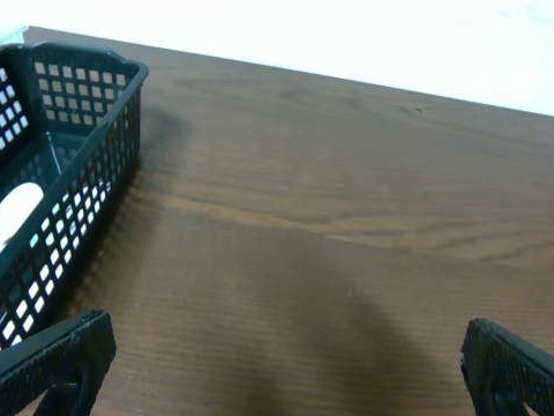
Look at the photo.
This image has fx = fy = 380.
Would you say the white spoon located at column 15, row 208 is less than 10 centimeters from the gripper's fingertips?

no

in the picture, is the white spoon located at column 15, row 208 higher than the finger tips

yes

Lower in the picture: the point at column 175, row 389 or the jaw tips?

the point at column 175, row 389

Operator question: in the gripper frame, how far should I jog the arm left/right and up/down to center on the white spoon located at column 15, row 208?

left: 20.6 centimeters / down: 4.8 centimeters

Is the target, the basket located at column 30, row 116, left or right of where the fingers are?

left

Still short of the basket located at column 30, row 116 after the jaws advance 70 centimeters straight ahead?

no

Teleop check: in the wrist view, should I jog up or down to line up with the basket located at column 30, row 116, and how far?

up: 0.3 centimeters

